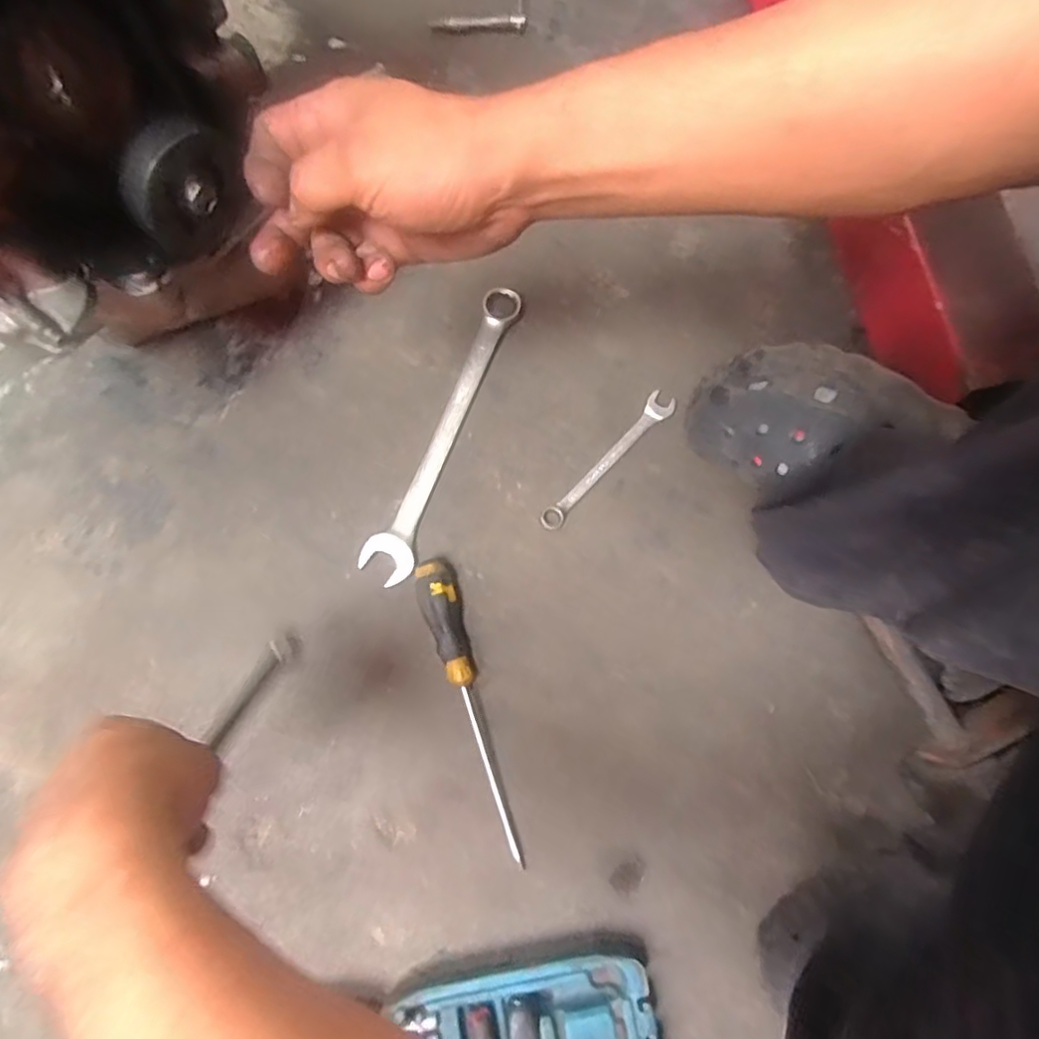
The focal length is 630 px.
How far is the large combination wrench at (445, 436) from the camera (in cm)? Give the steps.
Edges: (521, 304), (385, 584)
Real size parallel to the image plane: about 27.5 cm
Size in pixels = sqrt((521 - 385)^2 + (584 - 304)^2) = 311 px
Depth = focal length * real size / size in pixels = 630 * 27.5 / 311 = 55.7 cm
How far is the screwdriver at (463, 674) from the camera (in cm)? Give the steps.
Edges: (442, 558), (516, 863)
Real size parallel to the image plane: about 24.9 cm
Size in pixels = sqrt((516 - 442)^2 + (863 - 558)^2) = 314 px
Depth = focal length * real size / size in pixels = 630 * 24.9 / 314 = 50.0 cm
